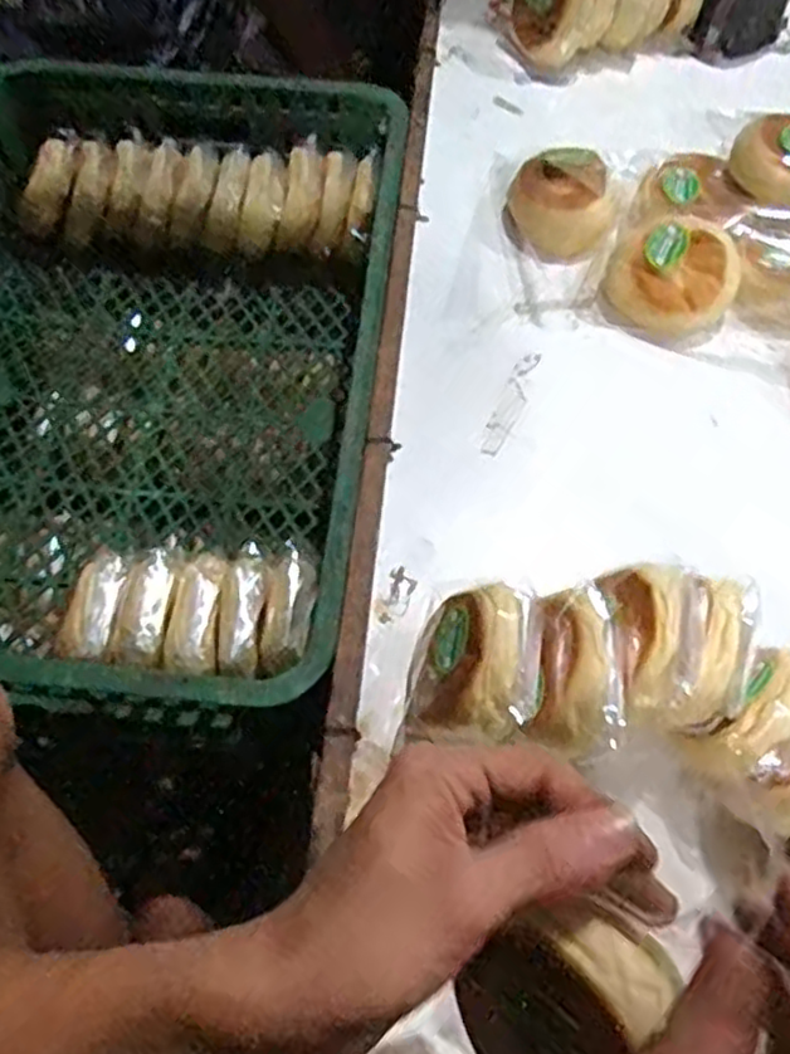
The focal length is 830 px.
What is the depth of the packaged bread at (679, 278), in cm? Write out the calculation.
Edge pixels: (602, 278), (741, 278)
Actual span: about 10.7 cm
Span in pixels = 741 - 602 = 139 px
Depth = focal length * actual span / span in pixels = 830 * 10.7 / 139 = 63.9 cm
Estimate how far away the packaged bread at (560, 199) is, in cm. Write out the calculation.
Edge pixels: (560, 149), (560, 264)
Actual span: about 9.5 cm
Span in pixels = 264 - 149 = 115 px
Depth = focal length * actual span / span in pixels = 830 * 9.5 / 115 = 68.6 cm
